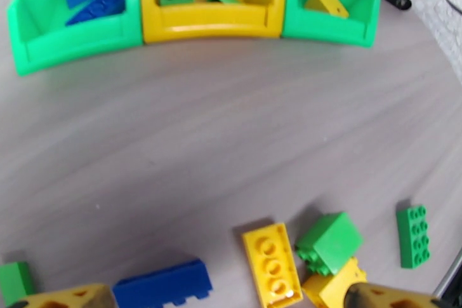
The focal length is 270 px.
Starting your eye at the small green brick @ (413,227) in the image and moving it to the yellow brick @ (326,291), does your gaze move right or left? left
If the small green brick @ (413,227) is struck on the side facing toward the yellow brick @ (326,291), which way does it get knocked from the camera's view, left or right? right
